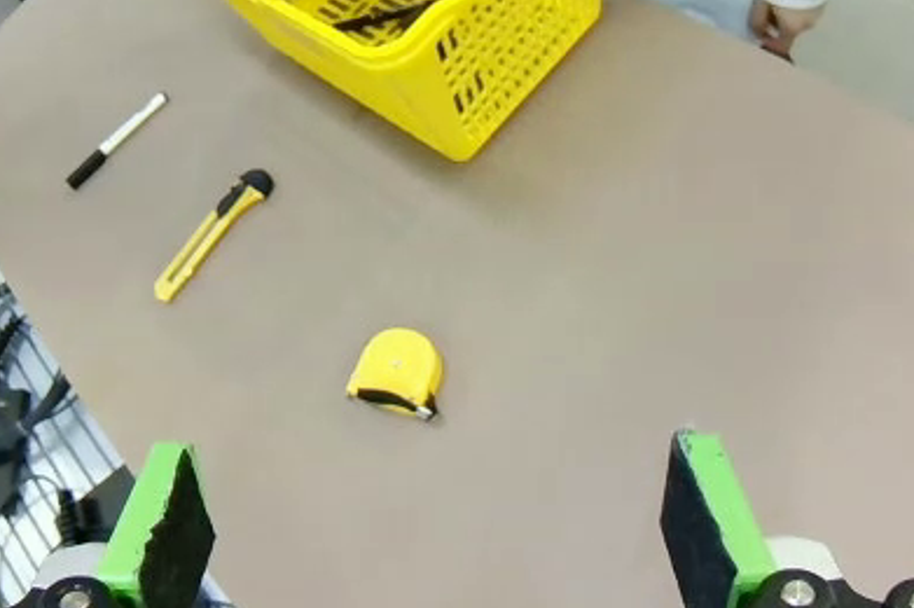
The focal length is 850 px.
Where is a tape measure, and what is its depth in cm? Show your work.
Pixel: (400, 372)
Edges: (360, 357), (440, 383)
Size in the image = sqrt((440 - 360)^2 + (383 - 357)^2) = 84 px
Actual size ≈ 6.1 cm
Distance = focal length * actual size / size in the image = 850 * 6.1 / 84 = 61.7 cm
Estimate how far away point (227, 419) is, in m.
0.632
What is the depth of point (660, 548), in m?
0.496
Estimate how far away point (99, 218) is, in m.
0.788
